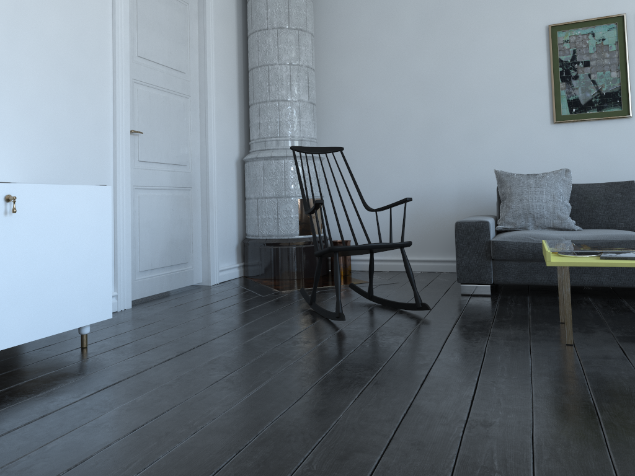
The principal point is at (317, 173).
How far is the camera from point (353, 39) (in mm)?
5089

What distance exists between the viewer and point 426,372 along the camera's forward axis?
1.97m

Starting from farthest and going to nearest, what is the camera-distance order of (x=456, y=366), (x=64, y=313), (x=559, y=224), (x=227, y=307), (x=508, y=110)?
(x=508, y=110) → (x=559, y=224) → (x=227, y=307) → (x=64, y=313) → (x=456, y=366)

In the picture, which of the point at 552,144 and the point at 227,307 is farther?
the point at 552,144

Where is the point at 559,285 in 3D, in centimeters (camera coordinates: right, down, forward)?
(119, 55, 269)

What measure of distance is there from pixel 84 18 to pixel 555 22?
11.7 ft

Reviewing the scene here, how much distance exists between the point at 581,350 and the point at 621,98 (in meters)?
2.78

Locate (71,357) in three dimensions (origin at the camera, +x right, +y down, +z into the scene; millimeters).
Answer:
(-1044, 781, 2312)

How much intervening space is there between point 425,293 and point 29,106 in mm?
2628

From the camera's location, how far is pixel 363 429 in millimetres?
1493

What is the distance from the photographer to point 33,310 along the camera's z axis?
6.98 ft

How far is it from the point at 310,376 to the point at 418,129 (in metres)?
3.21

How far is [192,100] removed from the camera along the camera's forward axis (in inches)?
170

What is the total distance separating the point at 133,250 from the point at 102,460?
2342 millimetres

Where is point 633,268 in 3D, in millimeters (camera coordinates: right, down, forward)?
(1844, 559, 3188)

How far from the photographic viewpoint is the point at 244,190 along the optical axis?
16.1 feet

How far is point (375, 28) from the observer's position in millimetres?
5016

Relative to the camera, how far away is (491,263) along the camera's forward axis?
347 centimetres

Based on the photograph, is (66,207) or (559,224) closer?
(66,207)

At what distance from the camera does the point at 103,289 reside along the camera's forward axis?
248 cm

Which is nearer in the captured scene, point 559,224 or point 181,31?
point 559,224

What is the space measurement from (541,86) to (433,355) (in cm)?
304

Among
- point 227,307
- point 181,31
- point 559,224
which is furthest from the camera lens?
point 181,31
